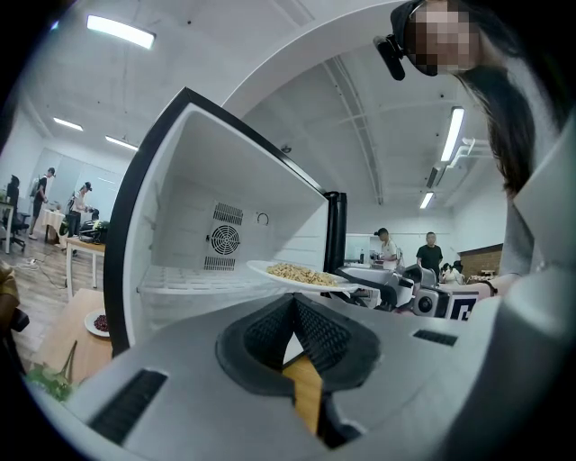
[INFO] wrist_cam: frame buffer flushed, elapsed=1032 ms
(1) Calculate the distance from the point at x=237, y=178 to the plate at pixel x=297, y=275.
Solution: 24.1 cm
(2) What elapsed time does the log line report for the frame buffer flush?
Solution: 1032 ms
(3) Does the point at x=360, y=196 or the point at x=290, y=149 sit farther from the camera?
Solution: the point at x=360, y=196
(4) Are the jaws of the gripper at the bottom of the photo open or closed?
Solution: The gripper's jaws appear to be partly open.
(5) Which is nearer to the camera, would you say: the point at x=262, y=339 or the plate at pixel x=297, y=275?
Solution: the point at x=262, y=339
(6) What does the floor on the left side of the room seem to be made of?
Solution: The floor seems to be made of wood or a wood-effect material.
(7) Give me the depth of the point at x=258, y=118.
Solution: 206.4 cm
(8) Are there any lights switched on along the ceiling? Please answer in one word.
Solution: Yes
